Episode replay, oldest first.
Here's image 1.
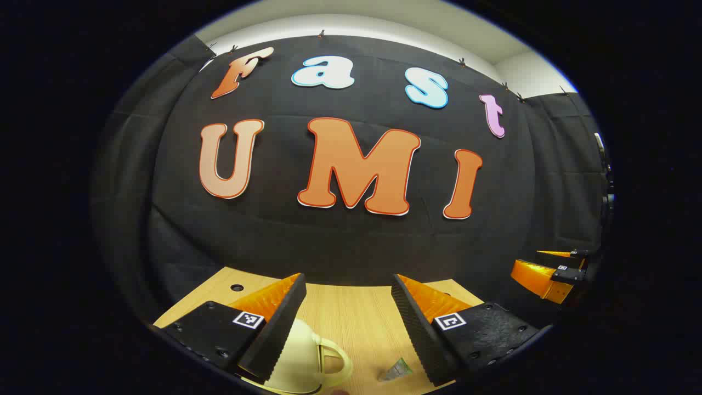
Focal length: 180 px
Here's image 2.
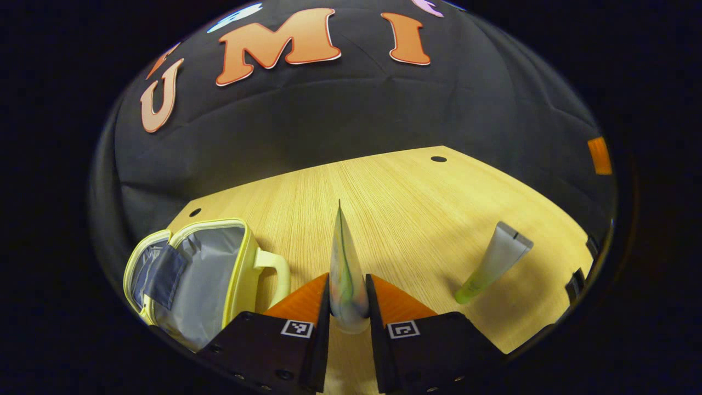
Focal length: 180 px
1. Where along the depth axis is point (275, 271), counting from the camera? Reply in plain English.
Point (275, 271) lies at roughly 9.1 inches from the camera.
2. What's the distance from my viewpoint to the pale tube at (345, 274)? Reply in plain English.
The picture puts the pale tube at (345, 274) at a depth of 4.2 inches.
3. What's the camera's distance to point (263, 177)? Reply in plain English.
The depth of point (263, 177) is 22.0 inches.
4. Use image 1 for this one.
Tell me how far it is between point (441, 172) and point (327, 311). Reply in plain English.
The actual distance between point (441, 172) and point (327, 311) is close to 24.7 inches.
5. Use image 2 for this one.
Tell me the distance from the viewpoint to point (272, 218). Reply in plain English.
Along the camera's viewing axis, point (272, 218) is 14.5 inches out.
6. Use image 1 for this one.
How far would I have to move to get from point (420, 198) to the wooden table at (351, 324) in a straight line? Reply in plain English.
The wooden table at (351, 324) lies at a distance from point (420, 198) of about 19.4 inches.
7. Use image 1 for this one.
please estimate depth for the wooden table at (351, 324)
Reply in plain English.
The wooden table at (351, 324) has a depth from the camera of 15.0 inches.
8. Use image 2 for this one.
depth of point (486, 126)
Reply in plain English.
The estimated depth of point (486, 126) from the camera is 22.5 inches.
